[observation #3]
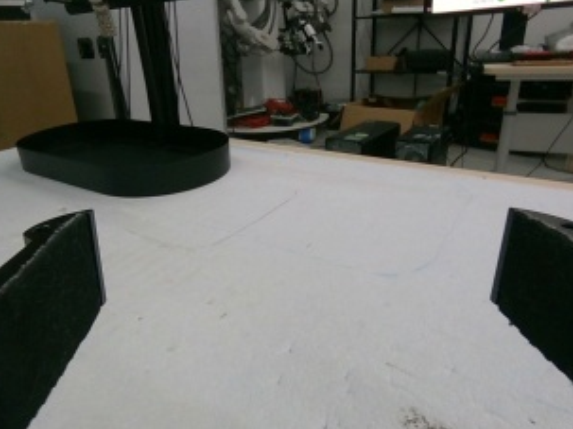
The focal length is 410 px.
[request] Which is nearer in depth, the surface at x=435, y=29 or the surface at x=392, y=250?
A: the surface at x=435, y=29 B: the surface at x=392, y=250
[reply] B: the surface at x=392, y=250
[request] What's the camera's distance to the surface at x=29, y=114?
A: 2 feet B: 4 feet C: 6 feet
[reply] C: 6 feet
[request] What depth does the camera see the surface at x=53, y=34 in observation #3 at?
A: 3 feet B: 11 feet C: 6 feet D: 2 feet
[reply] C: 6 feet
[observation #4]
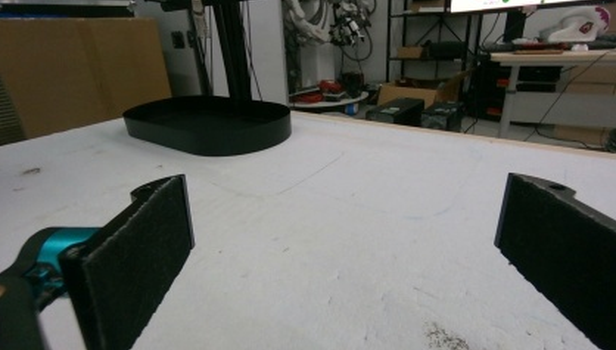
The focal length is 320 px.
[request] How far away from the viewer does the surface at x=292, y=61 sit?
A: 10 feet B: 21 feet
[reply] A: 10 feet
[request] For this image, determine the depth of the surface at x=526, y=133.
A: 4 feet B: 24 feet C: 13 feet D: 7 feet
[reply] D: 7 feet
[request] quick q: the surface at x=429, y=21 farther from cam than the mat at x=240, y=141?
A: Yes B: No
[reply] A: Yes
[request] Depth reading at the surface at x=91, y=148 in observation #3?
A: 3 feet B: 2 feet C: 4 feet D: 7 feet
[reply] B: 2 feet
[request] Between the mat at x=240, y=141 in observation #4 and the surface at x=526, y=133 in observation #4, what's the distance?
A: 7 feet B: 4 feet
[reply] A: 7 feet
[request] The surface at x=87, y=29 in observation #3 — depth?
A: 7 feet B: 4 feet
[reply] A: 7 feet
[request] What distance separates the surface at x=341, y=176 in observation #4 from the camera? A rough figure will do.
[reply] 1 foot.
